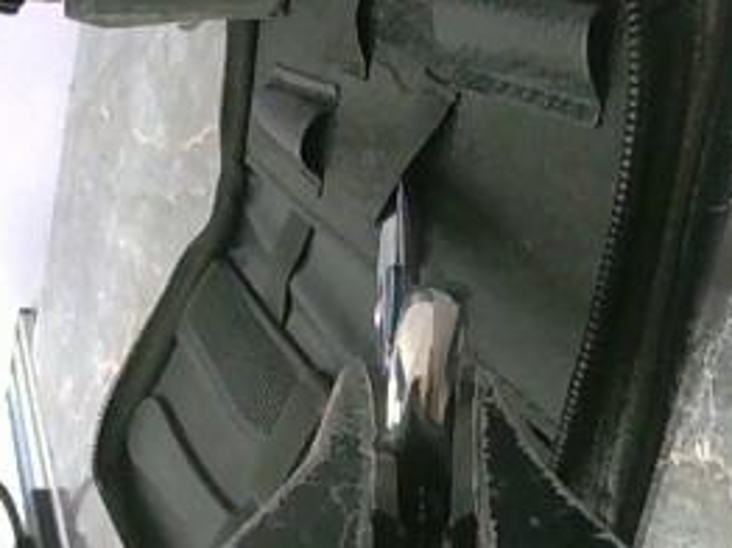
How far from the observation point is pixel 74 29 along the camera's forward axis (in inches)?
31.26

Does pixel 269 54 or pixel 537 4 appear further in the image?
pixel 269 54

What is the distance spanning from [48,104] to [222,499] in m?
0.571

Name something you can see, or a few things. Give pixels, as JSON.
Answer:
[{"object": "scissors", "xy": [420, 328]}]

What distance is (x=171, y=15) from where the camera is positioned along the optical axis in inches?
13.10

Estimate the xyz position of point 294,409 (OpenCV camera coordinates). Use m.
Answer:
(-0.018, 0.035, 0.286)

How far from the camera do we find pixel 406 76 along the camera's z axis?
0.811 feet

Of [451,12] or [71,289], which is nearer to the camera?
[451,12]

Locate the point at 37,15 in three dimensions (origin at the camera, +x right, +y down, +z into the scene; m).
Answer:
(-0.230, -0.183, 0.783)

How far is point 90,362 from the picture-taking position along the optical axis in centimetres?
60.0

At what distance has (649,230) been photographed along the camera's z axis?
0.545ft

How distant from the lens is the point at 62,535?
0.639 m

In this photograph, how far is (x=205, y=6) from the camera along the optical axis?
32.6 centimetres

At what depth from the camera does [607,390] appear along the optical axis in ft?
0.569

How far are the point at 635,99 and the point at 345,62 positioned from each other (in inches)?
5.18

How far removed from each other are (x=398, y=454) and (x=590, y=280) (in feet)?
0.256

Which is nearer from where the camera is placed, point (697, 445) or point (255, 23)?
point (697, 445)

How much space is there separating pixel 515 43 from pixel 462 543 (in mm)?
128
